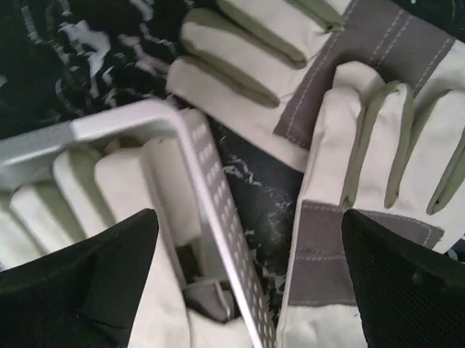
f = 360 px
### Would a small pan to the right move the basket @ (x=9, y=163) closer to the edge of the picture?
yes

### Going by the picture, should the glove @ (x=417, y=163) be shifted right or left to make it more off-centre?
right

